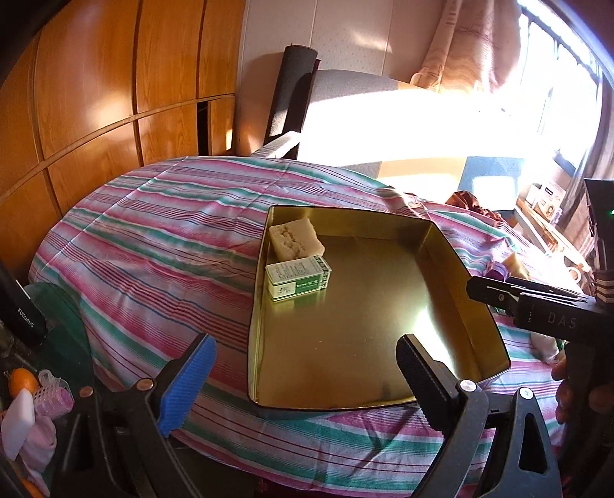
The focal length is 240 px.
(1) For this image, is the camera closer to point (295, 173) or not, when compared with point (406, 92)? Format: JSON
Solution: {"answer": true}
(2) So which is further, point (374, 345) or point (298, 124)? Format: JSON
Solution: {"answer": "point (298, 124)"}
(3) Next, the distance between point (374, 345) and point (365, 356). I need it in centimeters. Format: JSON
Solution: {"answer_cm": 1.8}
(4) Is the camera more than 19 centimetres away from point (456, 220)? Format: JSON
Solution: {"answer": true}
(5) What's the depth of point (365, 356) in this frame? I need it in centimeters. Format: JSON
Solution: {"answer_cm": 23.5}
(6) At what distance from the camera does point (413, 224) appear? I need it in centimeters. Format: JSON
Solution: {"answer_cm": 36.5}
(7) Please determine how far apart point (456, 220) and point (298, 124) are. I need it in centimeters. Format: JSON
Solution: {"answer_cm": 82.7}
